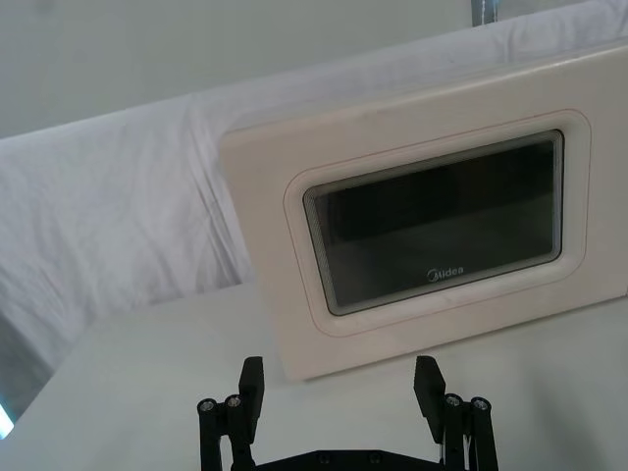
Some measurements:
depth margin the spot at pixel (23, 316) over the spot at pixel (124, 341) = 14.5 cm.
depth margin the spot at pixel (69, 303) over the spot at pixel (283, 427) = 34.0 cm.
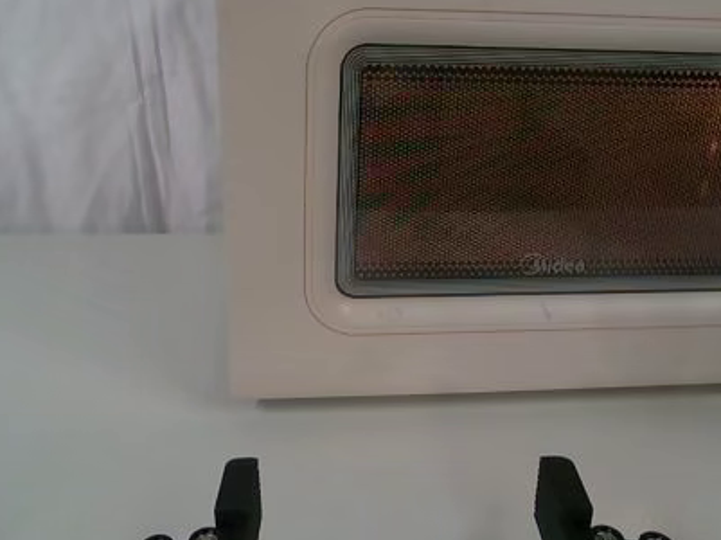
depth margin the spot at pixel (421, 231) over the spot at pixel (358, 42) = 5.1 cm.
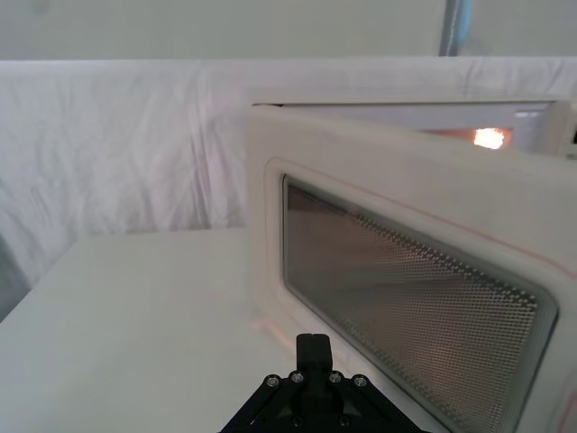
depth margin the spot at pixel (132, 297) over the spot at pixel (435, 226) = 28.5 cm.
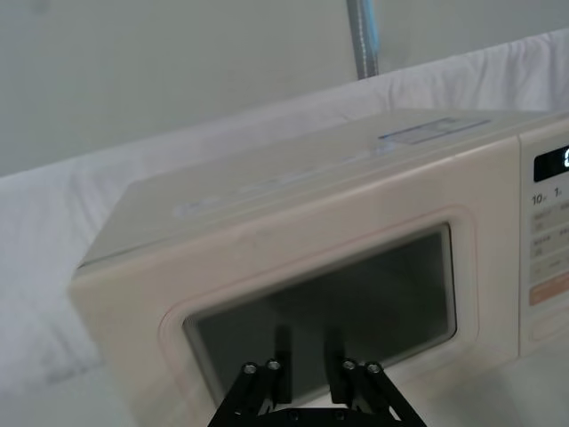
depth margin the spot at pixel (523, 61) over the spot at pixel (315, 322) = 39.1 cm.
